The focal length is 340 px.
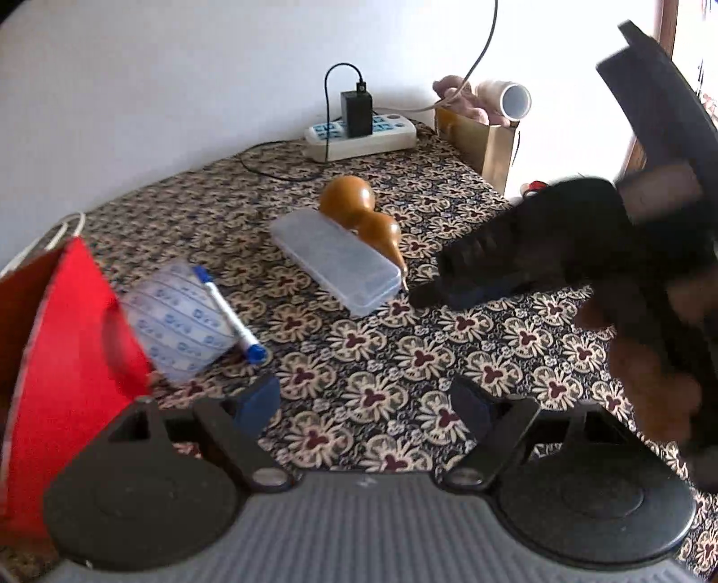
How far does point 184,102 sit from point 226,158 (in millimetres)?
131

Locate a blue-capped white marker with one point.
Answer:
(231, 316)

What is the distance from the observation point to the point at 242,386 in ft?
0.746

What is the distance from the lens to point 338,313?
0.273 meters

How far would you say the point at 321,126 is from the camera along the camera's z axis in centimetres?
48.0

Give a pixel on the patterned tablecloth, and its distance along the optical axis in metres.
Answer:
(404, 350), 0.247 metres

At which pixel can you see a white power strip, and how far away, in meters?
[381, 142], 0.455 meters

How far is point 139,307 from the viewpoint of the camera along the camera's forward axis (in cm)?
17.8

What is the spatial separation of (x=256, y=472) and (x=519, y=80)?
2.680 ft

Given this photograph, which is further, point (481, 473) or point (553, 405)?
point (553, 405)

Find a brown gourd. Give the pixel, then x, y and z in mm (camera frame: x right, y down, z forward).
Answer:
(359, 211), at (-9, -82, 308)

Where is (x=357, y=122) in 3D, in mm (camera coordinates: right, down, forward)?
(-16, -244, 419)

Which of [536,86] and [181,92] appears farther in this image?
[536,86]

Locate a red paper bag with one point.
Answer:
(67, 350)

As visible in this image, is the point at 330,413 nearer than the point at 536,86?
Yes

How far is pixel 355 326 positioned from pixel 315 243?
0.089 metres

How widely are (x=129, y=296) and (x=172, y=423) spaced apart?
5.98 inches

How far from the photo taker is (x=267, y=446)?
197 mm

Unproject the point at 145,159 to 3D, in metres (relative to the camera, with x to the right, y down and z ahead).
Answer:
(-0.391, -0.242, 0.449)

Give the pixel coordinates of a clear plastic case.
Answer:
(337, 260)

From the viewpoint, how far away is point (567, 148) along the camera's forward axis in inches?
30.14

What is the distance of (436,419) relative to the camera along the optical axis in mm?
209

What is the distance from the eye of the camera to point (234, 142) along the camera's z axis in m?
0.502
